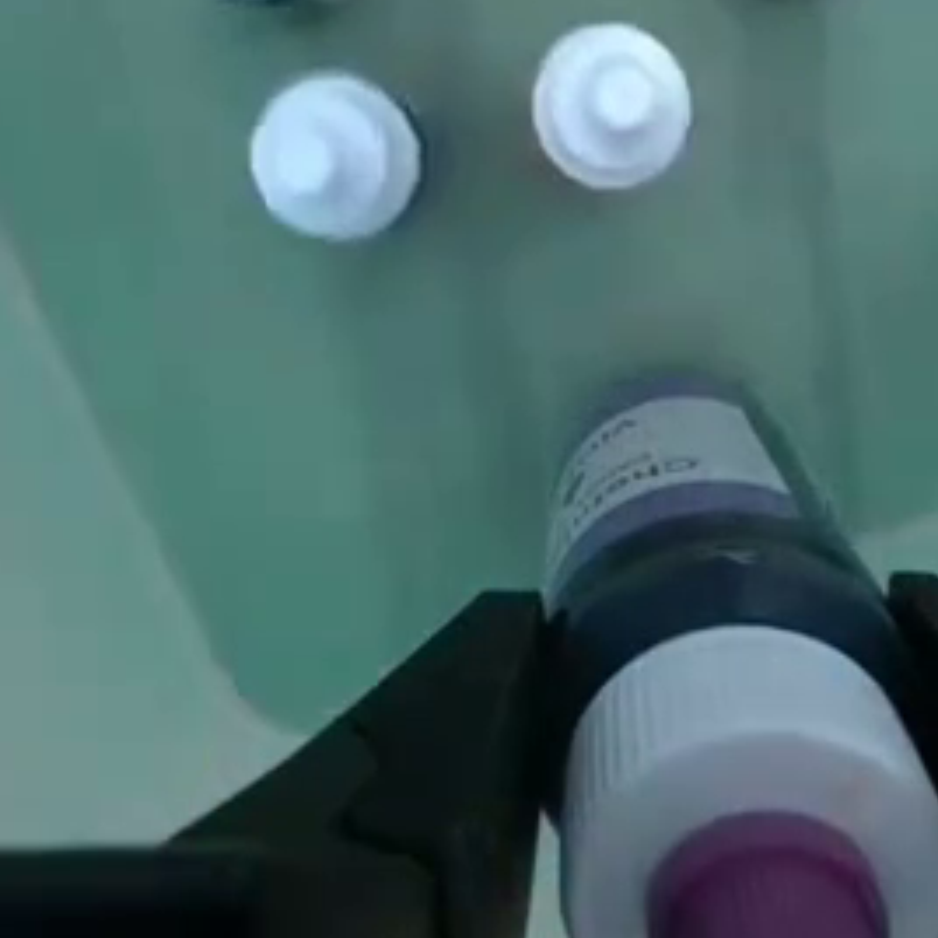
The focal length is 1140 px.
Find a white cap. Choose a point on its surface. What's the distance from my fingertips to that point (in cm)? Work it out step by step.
Where the fingertips would meet: at (717, 617), depth ≈ 10.9 cm
White cap: at (614, 110), depth ≈ 13.2 cm
Ahead = object depth − fingertip depth = 13.2 − 10.9 = 2.3 cm
Right of the fingertips ≈ -1.0 cm
Down from the fingertips ≈ -5.5 cm
Distance = √(ahead² + right² + down²) = √(2.3² + (-1.0)² + (-5.5)²) = 6.0 cm
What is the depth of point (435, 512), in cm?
17.5
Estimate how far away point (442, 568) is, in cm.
17.7
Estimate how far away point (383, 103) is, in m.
0.133
